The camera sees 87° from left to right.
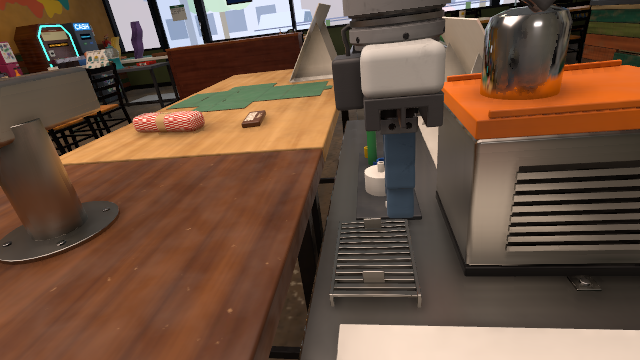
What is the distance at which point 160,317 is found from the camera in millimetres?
288

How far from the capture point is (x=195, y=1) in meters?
7.24

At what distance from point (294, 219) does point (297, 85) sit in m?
0.93

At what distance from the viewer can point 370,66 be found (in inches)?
7.59

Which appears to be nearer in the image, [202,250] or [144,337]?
[144,337]

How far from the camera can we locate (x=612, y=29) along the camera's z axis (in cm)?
221.8

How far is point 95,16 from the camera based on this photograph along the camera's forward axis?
7.26 meters

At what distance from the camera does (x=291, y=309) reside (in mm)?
1333

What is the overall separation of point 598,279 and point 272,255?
1.170 ft

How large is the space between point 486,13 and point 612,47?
5184mm

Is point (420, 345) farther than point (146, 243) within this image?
No

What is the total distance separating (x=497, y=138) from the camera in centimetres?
32.6

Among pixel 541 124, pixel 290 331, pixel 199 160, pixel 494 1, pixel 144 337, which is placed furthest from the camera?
pixel 494 1

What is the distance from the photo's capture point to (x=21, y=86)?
1.248 ft

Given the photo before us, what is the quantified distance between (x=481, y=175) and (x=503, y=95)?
9.8 centimetres

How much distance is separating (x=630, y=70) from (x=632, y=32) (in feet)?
7.70

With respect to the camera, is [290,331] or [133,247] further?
[290,331]

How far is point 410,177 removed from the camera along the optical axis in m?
0.25

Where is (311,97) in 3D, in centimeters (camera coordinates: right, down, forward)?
(-2.6, -25.3, 103.7)

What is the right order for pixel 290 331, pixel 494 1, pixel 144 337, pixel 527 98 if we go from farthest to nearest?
1. pixel 494 1
2. pixel 290 331
3. pixel 527 98
4. pixel 144 337

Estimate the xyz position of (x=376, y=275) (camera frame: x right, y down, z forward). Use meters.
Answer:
(0.063, 0.106, 0.377)

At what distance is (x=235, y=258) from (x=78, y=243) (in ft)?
0.69

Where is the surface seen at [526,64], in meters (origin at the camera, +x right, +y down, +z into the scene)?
(0.210, -0.117, 0.344)
